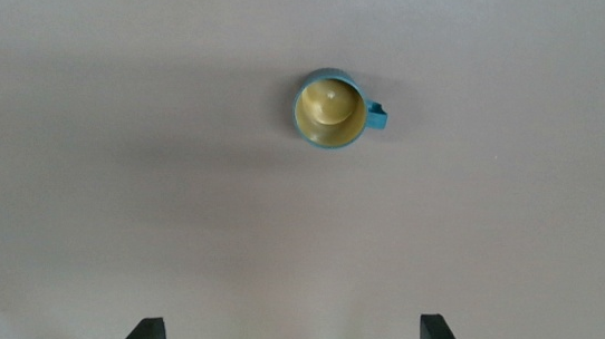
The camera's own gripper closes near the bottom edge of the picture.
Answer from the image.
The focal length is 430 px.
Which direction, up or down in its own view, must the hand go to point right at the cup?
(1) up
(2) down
1
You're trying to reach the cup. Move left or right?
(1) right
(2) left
1
